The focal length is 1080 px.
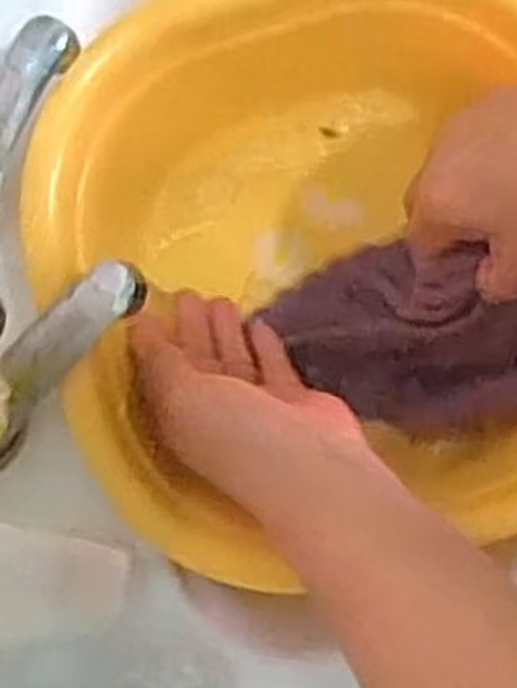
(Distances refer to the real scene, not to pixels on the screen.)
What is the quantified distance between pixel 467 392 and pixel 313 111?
16.8 cm

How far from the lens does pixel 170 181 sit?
0.566 meters

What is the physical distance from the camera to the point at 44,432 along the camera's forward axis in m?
0.516

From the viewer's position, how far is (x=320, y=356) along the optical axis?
55.2 centimetres

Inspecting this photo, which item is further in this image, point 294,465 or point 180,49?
point 180,49

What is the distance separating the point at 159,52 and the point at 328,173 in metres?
0.115

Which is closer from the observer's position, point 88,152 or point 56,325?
point 56,325

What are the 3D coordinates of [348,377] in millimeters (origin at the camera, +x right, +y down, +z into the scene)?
(46, 17, 549)

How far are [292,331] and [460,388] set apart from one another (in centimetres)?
9.0

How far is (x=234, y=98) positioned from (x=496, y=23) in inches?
5.18

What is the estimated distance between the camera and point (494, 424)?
1.691ft

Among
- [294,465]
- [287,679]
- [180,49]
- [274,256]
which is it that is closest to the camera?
[294,465]

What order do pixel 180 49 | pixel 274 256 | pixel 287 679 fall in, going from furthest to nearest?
pixel 274 256
pixel 180 49
pixel 287 679

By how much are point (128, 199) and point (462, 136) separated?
0.200 m

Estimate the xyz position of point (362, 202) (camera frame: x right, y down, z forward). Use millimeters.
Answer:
(55, -75, 573)

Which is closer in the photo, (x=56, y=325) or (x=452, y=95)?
(x=56, y=325)

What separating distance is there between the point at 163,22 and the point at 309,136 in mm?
112

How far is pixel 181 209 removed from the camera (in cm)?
57.5

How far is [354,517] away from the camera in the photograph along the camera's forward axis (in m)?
0.393

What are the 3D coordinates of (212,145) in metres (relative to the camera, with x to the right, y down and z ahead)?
(-0.024, -0.103, 0.563)

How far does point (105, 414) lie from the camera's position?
473mm

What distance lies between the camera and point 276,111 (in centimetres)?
56.0

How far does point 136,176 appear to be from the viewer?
55.7cm
